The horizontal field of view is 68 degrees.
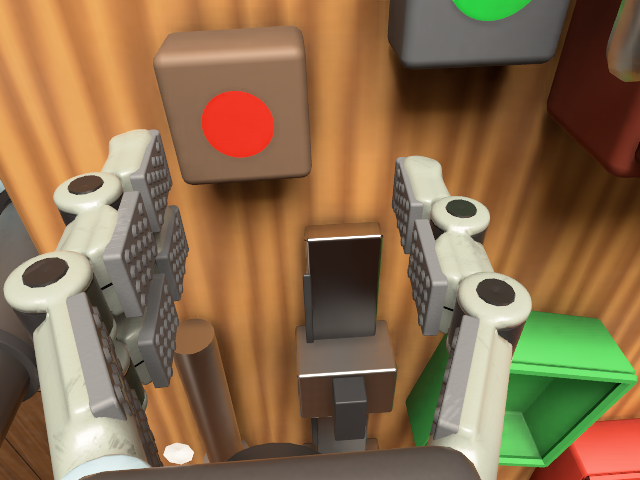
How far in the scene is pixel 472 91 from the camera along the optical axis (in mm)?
187

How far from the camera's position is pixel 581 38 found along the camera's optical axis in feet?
0.53

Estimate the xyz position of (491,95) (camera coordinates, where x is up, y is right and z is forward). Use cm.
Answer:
(5.7, 6.8, 18.9)

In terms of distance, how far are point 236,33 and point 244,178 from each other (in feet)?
0.16

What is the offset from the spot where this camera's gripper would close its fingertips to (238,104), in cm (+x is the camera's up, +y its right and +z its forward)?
(3.2, -1.6, 1.0)

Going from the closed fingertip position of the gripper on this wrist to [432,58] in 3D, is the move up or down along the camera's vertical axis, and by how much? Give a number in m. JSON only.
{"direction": "up", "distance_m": 0.044}

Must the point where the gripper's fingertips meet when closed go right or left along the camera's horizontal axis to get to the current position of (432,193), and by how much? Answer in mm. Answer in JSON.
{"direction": "right", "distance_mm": 41}

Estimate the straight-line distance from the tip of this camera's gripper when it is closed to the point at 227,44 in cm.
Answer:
5.3

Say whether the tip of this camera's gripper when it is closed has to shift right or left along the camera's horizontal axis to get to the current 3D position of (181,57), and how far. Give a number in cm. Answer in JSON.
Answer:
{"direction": "left", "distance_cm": 3.2}

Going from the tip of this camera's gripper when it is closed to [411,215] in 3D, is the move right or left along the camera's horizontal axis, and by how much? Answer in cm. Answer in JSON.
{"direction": "right", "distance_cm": 3.5}

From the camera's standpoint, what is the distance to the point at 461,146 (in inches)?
7.98

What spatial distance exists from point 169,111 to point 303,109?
0.144 ft

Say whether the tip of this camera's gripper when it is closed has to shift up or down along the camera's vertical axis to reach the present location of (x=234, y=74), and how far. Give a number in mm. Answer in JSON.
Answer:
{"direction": "up", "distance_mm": 40}

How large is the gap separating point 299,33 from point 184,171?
62 mm

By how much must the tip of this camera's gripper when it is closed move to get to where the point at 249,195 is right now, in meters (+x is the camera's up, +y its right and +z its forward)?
(0.008, -0.021, 0.066)

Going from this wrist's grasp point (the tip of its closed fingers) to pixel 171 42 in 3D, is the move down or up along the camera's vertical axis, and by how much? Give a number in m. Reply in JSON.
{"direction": "up", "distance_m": 0.052}

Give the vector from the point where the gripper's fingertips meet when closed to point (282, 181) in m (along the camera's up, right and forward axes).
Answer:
(0.013, -0.006, 0.063)

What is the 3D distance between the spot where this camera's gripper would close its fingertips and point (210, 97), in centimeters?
4.3

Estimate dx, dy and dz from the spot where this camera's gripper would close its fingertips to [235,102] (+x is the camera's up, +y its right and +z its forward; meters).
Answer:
(0.032, -0.017, 0.009)

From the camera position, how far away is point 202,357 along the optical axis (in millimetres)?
245
